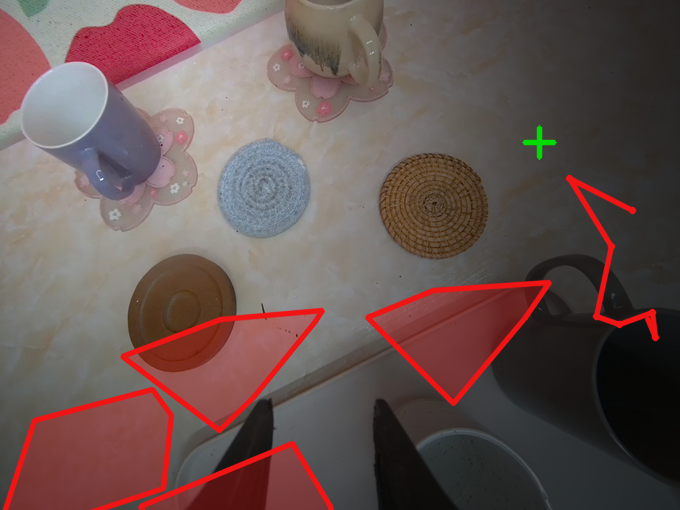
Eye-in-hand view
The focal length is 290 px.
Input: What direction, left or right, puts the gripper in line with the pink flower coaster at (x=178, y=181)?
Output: Left
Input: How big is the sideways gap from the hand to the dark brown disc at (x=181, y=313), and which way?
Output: Left: 13.9 cm
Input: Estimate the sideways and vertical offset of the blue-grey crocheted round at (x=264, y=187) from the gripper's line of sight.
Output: Left: 5.8 cm; up: 0.3 cm
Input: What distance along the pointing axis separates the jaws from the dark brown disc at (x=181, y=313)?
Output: 17.4 cm
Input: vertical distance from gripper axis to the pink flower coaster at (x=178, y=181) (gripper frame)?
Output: Up: 0.4 cm
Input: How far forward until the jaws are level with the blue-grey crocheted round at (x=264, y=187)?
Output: 25.0 cm
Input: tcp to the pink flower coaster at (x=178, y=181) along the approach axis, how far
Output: 27.2 cm
